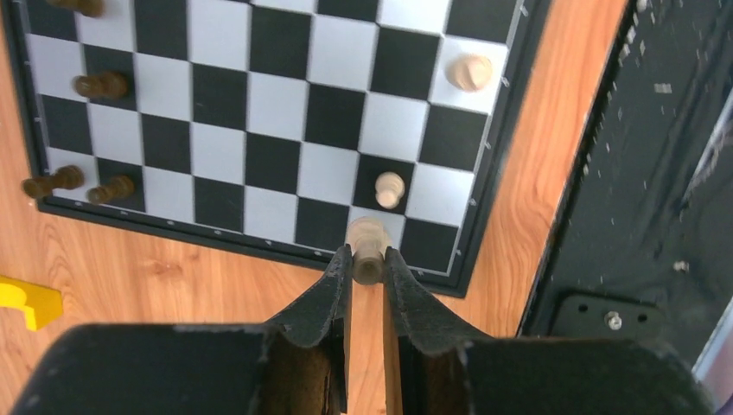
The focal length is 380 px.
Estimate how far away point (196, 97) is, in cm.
22.8
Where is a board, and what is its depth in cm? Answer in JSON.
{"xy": [294, 98], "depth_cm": 22.1}
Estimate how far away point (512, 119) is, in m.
0.210
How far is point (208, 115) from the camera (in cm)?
23.1
